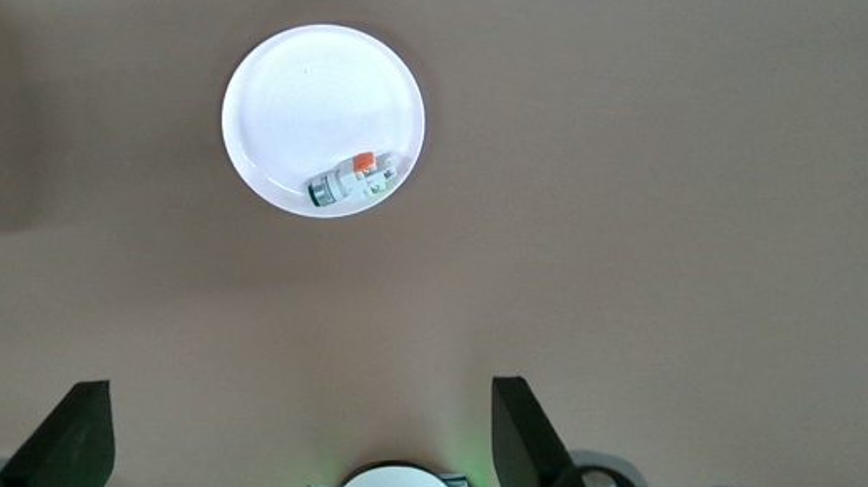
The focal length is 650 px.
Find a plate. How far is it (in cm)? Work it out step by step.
Pixel: (319, 95)
Edges: (222, 120), (424, 120)
Apparent span = 424 - 222 = 202 px
Actual span ≈ 18.5 cm
Depth = focal length * actual span / apparent span = 650 * 18.5 / 202 = 59.5 cm
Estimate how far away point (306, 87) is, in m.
0.593
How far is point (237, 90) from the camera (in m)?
0.586
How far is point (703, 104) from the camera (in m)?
0.597
